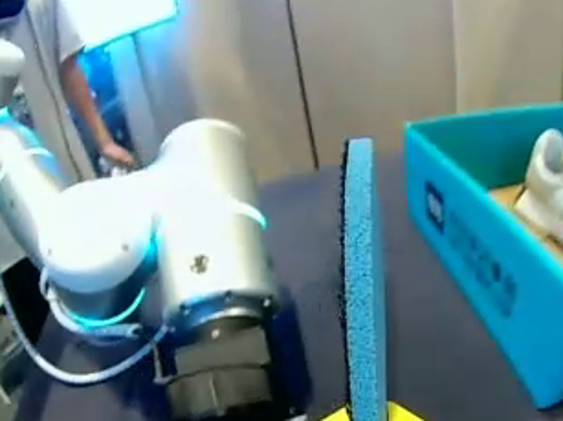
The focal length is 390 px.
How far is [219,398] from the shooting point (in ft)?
0.609

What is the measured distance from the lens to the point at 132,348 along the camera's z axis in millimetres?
467

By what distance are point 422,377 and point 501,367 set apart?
8.0 cm

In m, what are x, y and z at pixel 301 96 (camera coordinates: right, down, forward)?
(0.074, -0.521, 1.711)

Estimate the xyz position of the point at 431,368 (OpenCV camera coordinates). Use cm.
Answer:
(14.1, 15.3, 32.9)

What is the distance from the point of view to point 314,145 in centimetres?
182.5

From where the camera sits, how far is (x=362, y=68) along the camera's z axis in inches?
62.29

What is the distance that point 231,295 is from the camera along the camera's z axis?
26.9cm

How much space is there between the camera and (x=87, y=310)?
31.6 centimetres

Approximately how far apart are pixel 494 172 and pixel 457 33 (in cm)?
116.6

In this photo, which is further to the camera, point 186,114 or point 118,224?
point 186,114

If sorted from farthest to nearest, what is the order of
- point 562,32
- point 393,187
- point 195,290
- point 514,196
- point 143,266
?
1. point 562,32
2. point 393,187
3. point 514,196
4. point 143,266
5. point 195,290

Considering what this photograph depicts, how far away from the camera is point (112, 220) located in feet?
0.990

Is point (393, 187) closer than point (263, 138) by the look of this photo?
Yes

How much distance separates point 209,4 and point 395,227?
1492 millimetres

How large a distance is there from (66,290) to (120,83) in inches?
73.33

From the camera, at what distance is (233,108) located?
1806mm
